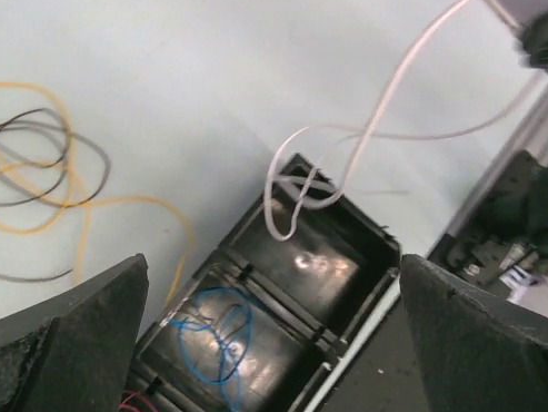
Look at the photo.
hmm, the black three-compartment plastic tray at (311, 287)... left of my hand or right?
right
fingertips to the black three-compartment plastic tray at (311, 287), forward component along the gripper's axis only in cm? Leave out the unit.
16.0
